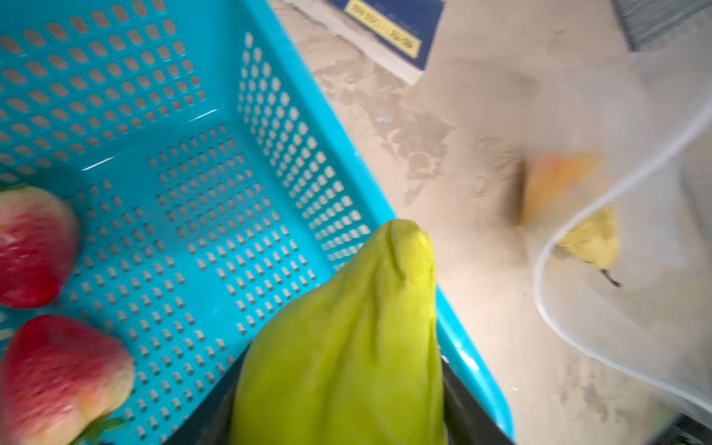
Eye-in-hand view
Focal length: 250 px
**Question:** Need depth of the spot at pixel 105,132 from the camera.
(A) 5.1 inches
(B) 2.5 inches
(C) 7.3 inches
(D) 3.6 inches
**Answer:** (C)

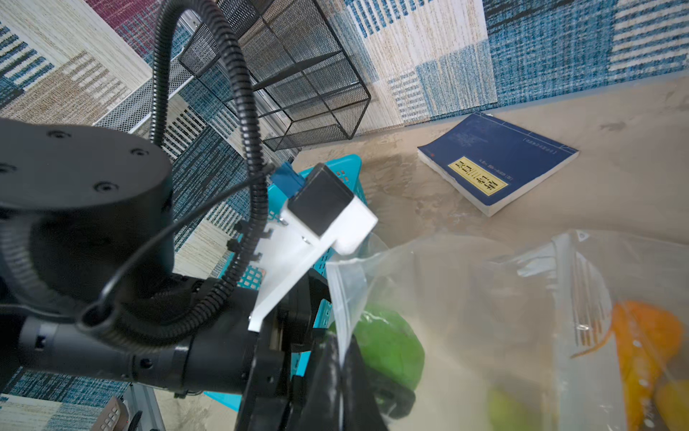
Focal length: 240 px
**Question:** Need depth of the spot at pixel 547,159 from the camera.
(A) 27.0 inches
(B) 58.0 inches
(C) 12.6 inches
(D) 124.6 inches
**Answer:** (C)

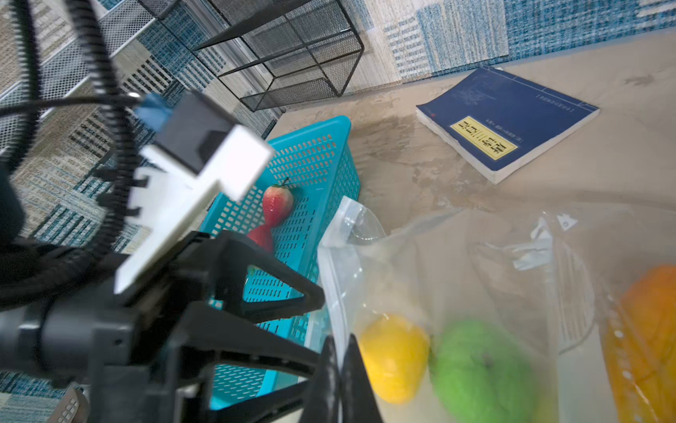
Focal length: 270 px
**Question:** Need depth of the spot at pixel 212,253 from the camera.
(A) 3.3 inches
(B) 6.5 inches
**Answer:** (B)

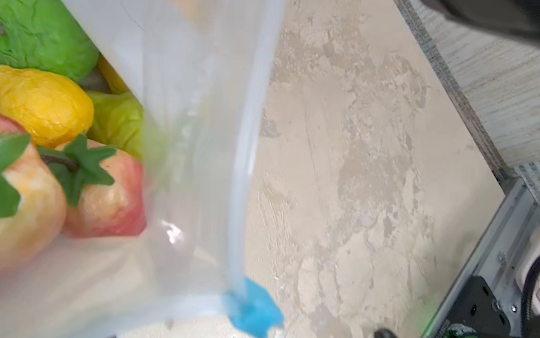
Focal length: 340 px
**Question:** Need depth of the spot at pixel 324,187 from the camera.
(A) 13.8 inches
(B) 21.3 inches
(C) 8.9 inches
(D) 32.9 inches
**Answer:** (A)

